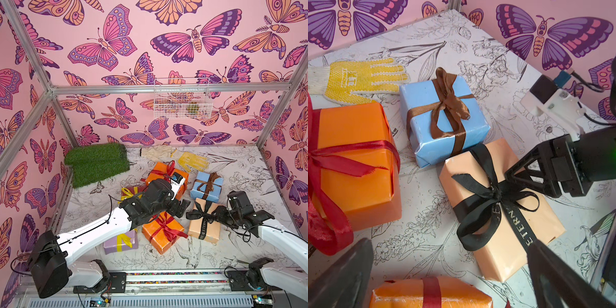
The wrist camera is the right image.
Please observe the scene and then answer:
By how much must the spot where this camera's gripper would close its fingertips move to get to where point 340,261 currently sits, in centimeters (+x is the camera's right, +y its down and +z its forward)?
(-4.3, -0.8, -2.8)

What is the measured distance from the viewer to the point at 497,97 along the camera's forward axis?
18.25 inches

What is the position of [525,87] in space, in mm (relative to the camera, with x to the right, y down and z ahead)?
(180, -178, 505)

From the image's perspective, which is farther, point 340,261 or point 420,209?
point 420,209

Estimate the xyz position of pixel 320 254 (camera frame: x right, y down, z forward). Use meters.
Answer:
(-0.205, 0.137, 0.239)

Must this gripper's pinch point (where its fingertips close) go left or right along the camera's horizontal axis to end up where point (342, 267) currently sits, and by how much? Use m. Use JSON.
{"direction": "left", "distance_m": 0.041}

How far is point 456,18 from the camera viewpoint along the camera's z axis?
0.596 m

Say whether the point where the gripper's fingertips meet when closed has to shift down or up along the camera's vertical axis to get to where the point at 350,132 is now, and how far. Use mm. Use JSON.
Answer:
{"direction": "up", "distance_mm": 74}

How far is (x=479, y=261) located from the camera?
0.263 meters

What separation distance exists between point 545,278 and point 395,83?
0.430m

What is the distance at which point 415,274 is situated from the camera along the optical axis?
257mm

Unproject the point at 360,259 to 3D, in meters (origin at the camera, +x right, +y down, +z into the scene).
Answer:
(-0.045, 0.044, 0.075)

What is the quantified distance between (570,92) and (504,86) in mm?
241

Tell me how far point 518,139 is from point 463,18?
18.71 inches

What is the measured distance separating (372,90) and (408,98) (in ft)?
0.469

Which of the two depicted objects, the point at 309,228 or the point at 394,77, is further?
the point at 394,77

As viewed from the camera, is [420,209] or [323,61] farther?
[323,61]

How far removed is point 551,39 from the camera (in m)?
0.525

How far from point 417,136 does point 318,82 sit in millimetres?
276

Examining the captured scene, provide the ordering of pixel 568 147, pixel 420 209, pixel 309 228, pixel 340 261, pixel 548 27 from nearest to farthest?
pixel 340 261 < pixel 309 228 < pixel 568 147 < pixel 420 209 < pixel 548 27

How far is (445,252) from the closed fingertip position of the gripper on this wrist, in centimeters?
20.9

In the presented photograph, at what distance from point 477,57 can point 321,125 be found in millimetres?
453

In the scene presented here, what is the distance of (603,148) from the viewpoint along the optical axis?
0.201 meters

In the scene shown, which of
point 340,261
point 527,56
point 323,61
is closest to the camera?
point 340,261

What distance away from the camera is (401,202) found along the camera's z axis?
29.6 centimetres

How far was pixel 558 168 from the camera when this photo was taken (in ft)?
0.698

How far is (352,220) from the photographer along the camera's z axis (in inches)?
7.99
